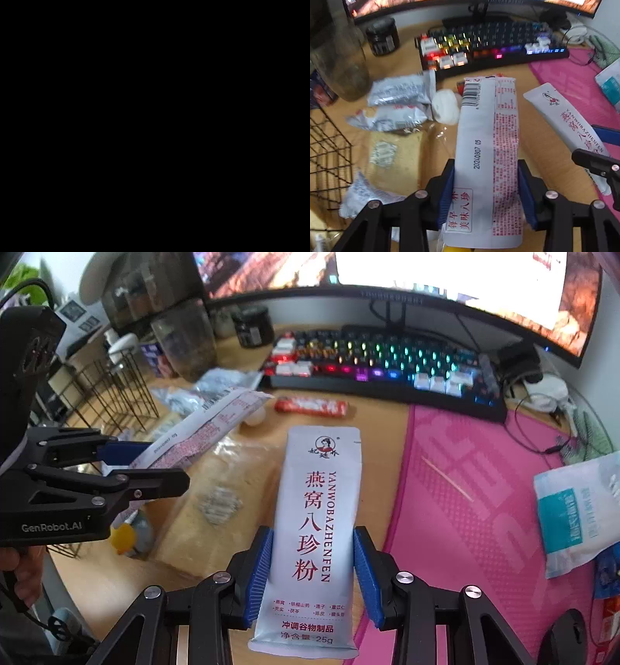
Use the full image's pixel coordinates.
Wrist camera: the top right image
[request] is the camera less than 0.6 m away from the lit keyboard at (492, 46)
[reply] Yes.
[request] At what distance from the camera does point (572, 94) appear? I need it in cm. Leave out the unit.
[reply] 25.1
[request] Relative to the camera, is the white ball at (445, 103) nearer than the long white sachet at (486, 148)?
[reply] No.
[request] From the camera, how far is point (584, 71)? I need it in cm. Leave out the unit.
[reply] 28.7
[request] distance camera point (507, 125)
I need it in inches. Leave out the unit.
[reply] 4.8
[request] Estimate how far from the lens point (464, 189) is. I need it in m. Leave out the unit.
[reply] 0.101
